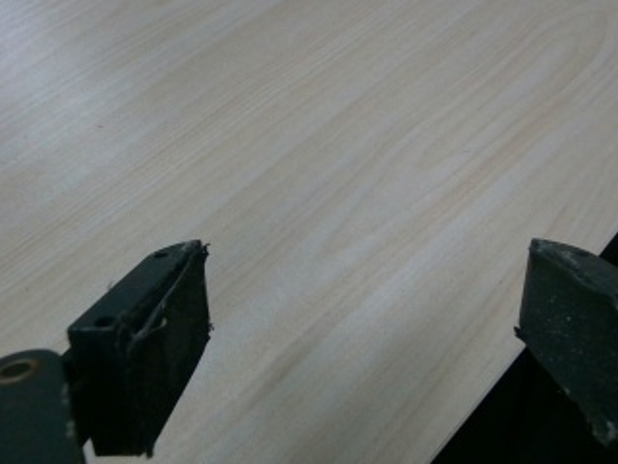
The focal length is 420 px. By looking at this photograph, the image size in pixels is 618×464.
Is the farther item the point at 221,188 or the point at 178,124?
the point at 178,124

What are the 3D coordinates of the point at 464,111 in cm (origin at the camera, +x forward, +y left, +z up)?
(16.6, -6.3, 4.9)

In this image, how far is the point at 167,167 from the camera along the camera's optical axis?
0.569 ft

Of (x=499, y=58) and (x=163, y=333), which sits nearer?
(x=163, y=333)

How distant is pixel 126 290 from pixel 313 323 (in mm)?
68

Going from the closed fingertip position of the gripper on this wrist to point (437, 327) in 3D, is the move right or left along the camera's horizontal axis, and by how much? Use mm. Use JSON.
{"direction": "right", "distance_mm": 23}

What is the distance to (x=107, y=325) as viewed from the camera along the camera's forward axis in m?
0.06

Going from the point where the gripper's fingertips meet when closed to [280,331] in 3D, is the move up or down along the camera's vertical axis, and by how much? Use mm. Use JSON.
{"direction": "down", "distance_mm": 23}

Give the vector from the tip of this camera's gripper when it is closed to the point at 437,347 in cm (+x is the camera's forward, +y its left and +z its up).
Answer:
(0.9, -2.2, -2.6)

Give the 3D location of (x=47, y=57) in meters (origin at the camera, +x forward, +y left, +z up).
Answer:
(0.229, 0.139, 0.093)

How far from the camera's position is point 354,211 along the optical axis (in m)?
0.15

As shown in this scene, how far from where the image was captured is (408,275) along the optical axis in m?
0.13

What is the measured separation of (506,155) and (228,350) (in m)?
0.12

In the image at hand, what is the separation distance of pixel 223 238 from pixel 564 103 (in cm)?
14.3

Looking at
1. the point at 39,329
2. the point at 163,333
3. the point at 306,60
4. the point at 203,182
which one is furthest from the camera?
the point at 306,60

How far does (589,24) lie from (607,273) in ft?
0.55

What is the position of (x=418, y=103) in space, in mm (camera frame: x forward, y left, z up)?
(172, -46, 53)

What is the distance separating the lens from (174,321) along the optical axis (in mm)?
79

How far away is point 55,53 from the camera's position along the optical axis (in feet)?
0.76

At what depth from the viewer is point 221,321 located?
0.445 feet

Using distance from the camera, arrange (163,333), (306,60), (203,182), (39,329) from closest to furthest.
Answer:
(163,333) < (39,329) < (203,182) < (306,60)

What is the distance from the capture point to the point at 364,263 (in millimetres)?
138

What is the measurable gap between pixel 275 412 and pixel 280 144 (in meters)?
0.10

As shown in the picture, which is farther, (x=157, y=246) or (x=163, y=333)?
(x=157, y=246)

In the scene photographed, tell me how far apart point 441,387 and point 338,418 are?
0.099 feet

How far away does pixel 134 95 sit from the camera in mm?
201

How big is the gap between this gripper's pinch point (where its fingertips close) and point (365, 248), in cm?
2.9
